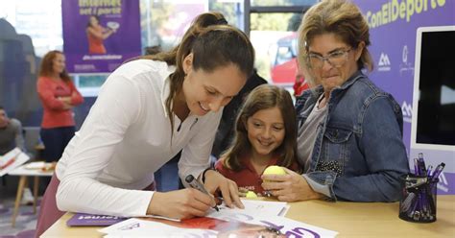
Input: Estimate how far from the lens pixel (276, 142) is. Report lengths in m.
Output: 2.60 meters
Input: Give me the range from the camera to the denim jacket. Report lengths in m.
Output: 2.04 meters
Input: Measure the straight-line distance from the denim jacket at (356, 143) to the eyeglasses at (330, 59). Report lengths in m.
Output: 0.27 meters
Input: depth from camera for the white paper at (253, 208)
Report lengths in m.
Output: 1.95 meters
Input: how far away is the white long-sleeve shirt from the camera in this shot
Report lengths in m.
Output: 2.03 meters
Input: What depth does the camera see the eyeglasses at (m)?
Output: 2.12 meters
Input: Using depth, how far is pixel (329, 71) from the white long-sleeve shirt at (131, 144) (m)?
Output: 0.64 meters
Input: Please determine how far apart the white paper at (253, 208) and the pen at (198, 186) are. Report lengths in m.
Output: 0.18 meters
